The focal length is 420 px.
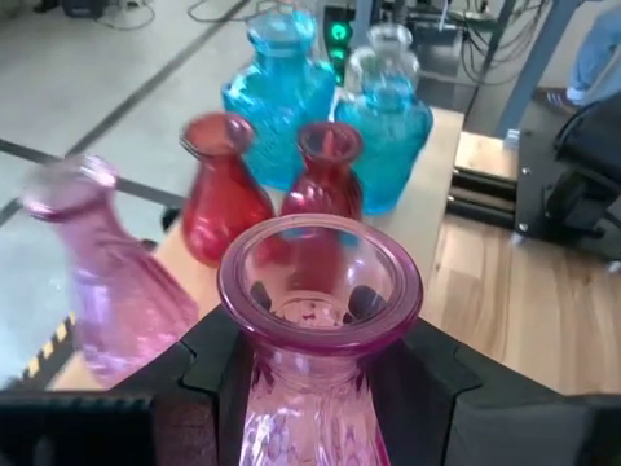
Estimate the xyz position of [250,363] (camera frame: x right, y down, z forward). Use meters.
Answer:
(-0.013, 0.028, 0.089)

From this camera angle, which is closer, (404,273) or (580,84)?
(404,273)

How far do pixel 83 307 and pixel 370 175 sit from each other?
21.0 centimetres

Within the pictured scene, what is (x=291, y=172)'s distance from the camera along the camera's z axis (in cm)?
32.7

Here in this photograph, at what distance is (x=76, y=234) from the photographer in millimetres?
152

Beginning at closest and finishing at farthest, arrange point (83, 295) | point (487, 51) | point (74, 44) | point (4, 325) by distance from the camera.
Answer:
1. point (83, 295)
2. point (4, 325)
3. point (487, 51)
4. point (74, 44)

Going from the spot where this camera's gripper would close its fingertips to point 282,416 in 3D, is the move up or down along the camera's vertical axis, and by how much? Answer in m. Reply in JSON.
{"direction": "down", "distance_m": 0.019}

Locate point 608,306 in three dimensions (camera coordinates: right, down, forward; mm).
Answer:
(318, 78, 473)

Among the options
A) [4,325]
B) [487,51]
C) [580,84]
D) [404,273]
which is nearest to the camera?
[404,273]

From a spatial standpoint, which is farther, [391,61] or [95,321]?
[391,61]

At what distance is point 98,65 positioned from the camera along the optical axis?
250.4cm

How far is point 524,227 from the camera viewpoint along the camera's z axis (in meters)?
0.51

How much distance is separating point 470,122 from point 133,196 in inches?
63.52

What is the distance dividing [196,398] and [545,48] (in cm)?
159.3

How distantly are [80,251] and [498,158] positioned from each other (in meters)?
0.60

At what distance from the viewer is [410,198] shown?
0.36 metres

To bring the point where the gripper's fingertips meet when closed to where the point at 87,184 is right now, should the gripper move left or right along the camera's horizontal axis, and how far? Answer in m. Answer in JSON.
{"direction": "left", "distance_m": 0.082}

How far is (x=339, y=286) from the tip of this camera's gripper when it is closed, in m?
0.02

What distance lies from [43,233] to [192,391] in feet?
6.09

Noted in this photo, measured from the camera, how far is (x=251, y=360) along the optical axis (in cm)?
8.9

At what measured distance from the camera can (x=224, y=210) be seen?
0.863 ft

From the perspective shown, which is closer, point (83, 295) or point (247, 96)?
point (83, 295)

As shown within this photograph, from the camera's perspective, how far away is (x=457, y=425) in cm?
6.3

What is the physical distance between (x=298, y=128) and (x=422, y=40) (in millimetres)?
2465

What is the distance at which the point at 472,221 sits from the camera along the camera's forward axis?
0.55 metres

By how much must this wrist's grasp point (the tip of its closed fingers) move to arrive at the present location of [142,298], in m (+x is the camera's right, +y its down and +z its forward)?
(-0.080, 0.011, 0.083)

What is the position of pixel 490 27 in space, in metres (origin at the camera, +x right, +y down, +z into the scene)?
(0.989, -1.133, 2.402)
